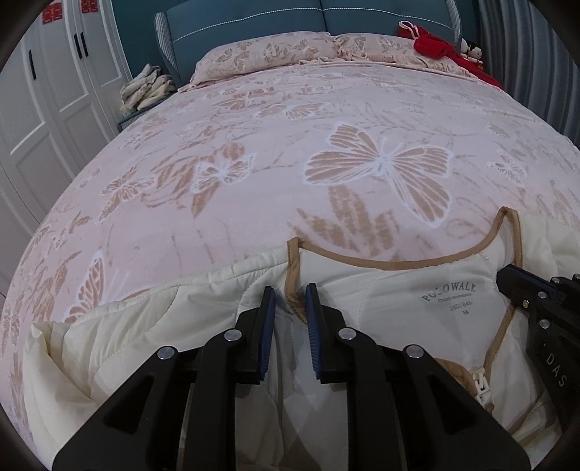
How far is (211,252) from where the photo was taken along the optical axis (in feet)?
0.451

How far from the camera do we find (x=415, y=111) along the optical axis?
25.7 centimetres

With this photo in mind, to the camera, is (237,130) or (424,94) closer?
(237,130)

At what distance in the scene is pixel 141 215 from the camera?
0.592 ft

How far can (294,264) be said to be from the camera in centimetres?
12.3

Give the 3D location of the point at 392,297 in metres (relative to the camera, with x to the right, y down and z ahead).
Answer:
(0.051, 0.031, 0.100)

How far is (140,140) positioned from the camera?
14.70 inches

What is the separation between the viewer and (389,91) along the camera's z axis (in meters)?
0.336

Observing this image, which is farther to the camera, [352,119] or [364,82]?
[364,82]

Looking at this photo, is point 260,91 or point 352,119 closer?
point 352,119

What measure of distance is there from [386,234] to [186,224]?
0.142m

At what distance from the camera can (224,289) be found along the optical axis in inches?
4.59

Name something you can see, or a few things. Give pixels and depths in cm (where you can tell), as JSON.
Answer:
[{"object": "pink butterfly blanket", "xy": [326, 145], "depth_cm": 20.6}, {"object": "cream quilted jacket", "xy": [202, 312], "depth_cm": 10.9}, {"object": "doll", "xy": [474, 52]}]

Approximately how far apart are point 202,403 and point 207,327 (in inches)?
2.45

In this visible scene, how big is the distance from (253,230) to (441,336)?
0.415ft

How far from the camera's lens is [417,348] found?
6.4 centimetres

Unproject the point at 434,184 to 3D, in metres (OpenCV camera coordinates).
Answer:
(0.117, -0.041, 0.149)

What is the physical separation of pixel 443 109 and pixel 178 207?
41.6 cm
